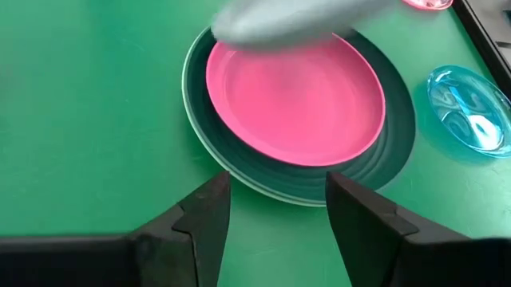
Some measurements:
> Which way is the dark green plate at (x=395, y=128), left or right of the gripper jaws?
right
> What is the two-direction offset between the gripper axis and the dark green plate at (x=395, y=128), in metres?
right by 0.142 metres / down by 0.027 metres
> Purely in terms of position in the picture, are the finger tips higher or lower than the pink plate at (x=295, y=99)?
lower
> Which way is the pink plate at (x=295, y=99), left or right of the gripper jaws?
right
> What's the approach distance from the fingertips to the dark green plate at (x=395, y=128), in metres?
0.172 metres
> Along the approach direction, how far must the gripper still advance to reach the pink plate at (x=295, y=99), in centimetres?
20.4 centimetres
